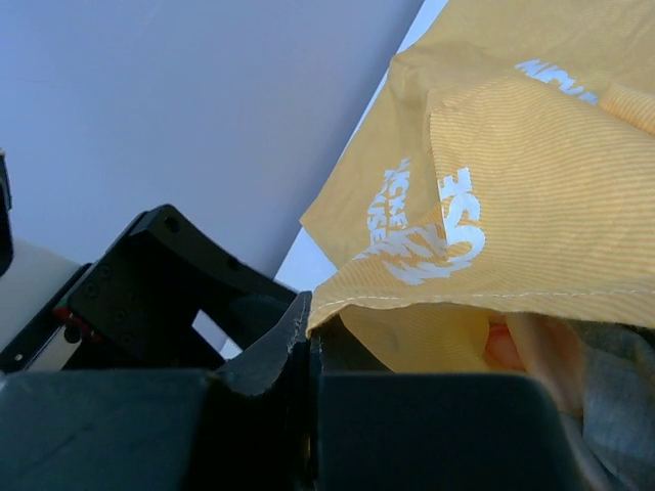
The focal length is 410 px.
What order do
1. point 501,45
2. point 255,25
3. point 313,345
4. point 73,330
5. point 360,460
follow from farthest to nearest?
point 255,25, point 501,45, point 73,330, point 313,345, point 360,460

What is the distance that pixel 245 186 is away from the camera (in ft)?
2.092

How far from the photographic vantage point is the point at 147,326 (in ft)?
0.549

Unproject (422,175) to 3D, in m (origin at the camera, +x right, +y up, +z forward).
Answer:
(0.100, 0.079, 0.436)

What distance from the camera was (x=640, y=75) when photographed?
28.2 centimetres

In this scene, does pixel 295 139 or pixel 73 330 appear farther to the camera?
pixel 295 139

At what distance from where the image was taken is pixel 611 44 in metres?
0.310

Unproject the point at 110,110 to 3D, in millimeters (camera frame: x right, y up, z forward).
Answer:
(-290, 181, 529)

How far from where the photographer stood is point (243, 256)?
27.00 inches

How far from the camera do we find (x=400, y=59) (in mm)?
506

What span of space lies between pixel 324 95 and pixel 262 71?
4.01 inches

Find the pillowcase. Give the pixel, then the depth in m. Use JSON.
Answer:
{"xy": [532, 174], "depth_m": 0.186}

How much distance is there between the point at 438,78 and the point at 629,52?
0.171 meters

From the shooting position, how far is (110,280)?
0.160m

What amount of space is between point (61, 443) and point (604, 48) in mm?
406

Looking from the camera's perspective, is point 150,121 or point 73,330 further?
point 150,121

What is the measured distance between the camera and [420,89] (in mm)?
446

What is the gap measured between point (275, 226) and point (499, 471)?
0.665m
